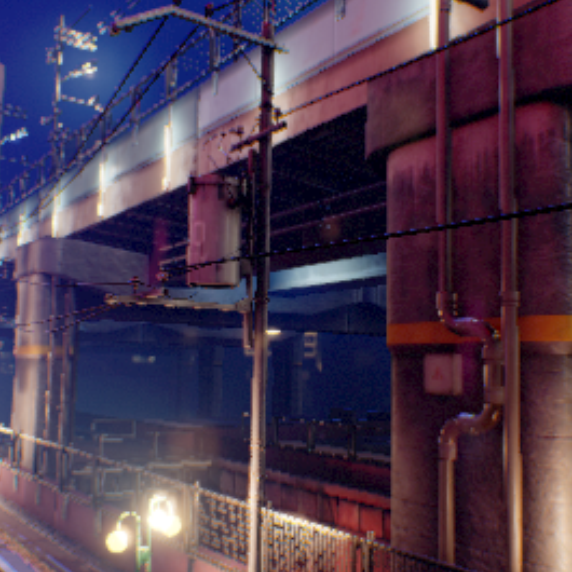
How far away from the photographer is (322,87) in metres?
14.2

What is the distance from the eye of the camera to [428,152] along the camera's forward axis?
1054 cm

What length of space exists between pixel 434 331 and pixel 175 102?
12451 mm

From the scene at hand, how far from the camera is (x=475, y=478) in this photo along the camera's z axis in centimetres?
937

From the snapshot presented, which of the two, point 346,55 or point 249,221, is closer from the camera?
point 249,221

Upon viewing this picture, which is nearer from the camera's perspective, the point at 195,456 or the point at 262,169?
the point at 262,169

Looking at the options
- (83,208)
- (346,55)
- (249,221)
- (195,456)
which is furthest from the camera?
(195,456)

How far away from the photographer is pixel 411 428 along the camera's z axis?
34.2ft

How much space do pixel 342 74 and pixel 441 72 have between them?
3.89 metres

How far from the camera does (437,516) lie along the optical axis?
9.86 meters

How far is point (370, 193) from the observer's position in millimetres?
17868

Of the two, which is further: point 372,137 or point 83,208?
point 83,208

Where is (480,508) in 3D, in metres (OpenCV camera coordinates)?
(2.63, 3.00, 9.27)

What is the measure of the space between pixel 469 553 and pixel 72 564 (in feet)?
31.5

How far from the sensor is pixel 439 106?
33.0ft

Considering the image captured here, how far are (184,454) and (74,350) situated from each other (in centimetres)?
909

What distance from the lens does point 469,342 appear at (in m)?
9.59

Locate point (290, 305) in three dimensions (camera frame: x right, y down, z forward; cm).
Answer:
(24, 92, 3268)

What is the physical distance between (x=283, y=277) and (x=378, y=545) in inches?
869

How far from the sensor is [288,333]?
64580 mm

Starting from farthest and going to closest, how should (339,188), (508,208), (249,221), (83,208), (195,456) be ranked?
1. (195,456)
2. (83,208)
3. (339,188)
4. (249,221)
5. (508,208)

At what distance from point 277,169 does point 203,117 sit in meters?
2.53

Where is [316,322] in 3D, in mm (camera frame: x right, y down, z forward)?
(1583, 1878, 35313)
